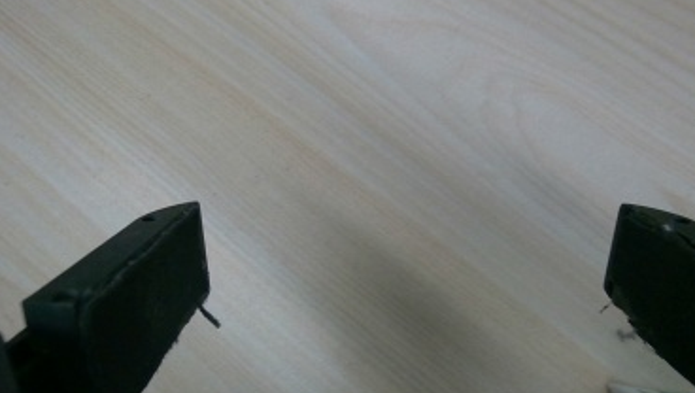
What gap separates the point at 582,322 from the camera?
0.151m

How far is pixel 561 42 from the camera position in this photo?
16.8cm

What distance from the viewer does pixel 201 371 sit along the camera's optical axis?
161 millimetres

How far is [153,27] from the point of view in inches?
7.37

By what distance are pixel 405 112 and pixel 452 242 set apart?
0.186ft

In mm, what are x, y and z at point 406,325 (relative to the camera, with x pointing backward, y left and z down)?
(-157, -23, 49)

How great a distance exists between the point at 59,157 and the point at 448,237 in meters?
0.168

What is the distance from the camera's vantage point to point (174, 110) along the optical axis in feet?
0.590

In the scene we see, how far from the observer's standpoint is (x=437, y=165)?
165 mm

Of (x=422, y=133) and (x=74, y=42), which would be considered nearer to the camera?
(x=422, y=133)

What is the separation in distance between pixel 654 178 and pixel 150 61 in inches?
8.57

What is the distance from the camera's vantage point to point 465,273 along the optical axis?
0.517ft

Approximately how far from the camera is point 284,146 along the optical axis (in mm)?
172

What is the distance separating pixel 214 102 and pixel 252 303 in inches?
3.38

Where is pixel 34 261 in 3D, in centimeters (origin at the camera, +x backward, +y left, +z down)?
(-17.5, 12.8, 2.7)

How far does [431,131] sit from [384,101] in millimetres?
24

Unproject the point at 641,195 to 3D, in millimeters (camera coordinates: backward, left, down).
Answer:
(-156, -116, 0)

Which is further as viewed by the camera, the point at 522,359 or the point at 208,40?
the point at 208,40

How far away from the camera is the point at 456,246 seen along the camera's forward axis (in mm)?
159

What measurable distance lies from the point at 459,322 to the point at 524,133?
80 mm
